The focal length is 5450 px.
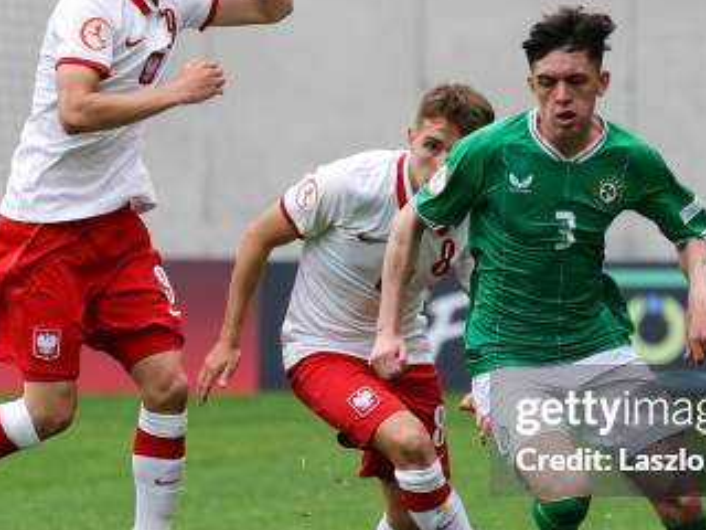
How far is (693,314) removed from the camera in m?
14.9

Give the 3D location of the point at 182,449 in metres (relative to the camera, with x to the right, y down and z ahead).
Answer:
(-0.56, 0.60, 17.75)

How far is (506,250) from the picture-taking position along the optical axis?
1601 centimetres

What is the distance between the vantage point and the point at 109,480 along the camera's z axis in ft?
101

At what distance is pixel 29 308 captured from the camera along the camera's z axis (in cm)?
1717

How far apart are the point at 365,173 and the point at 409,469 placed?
4.16 feet

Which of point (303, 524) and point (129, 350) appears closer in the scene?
point (129, 350)

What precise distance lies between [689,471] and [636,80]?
112ft

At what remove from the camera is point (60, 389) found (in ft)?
56.8

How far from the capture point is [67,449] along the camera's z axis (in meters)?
34.5

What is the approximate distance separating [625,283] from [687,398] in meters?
24.3

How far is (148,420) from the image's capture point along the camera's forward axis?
17642 mm

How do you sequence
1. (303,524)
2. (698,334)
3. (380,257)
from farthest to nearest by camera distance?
(303,524)
(380,257)
(698,334)

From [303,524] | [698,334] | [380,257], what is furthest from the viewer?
[303,524]

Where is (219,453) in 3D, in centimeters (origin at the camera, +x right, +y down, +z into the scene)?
(-83, 118, 3400)

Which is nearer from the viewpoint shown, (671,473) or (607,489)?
(671,473)

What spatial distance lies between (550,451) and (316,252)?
6.47ft

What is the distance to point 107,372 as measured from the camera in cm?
4338

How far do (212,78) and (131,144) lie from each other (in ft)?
4.40

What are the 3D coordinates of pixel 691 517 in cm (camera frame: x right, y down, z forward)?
(97, 72, 1558)

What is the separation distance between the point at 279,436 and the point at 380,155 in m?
18.6

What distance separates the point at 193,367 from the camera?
140ft
